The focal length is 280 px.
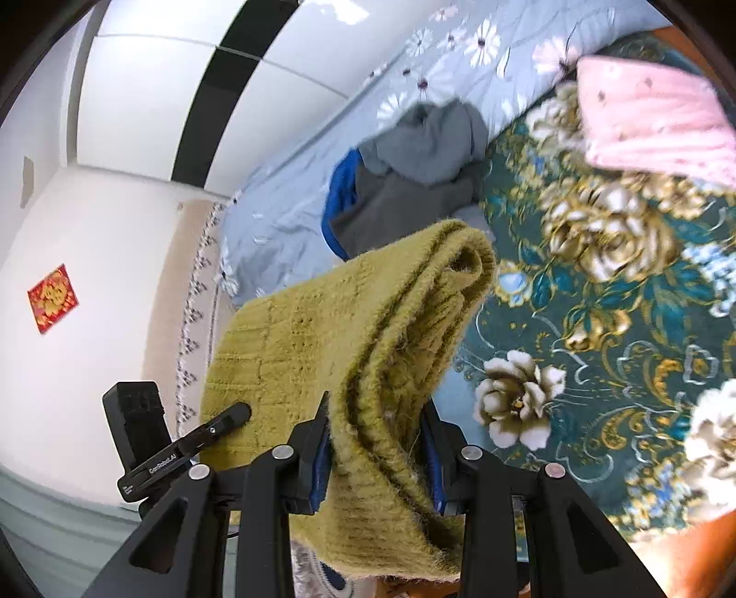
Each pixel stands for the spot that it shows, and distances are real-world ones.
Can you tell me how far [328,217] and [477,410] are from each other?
1.873ft

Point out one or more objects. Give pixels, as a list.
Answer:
- light-blue flowered quilt (441,60)
- pink pillow (652,115)

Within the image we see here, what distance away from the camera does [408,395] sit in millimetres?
99

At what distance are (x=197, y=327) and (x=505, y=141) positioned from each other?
139.3cm

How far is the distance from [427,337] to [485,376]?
15.73 inches

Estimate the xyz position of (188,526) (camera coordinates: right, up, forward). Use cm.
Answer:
(-4.4, -4.9, 4.3)

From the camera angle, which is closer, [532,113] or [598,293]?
[598,293]

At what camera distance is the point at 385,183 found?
0.562 meters

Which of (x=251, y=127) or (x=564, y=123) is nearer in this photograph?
(x=564, y=123)

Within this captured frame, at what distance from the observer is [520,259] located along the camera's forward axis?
42.5 cm

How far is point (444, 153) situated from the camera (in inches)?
18.53

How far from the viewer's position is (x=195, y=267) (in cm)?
127.8

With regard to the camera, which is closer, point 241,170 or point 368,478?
point 368,478

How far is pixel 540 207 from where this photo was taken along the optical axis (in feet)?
1.302

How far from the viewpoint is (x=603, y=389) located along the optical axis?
28.3 centimetres

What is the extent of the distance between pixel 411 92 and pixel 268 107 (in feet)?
3.135

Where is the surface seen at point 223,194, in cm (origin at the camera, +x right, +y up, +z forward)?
(-106.0, 92.2, 166.0)

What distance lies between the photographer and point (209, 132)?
1185 mm
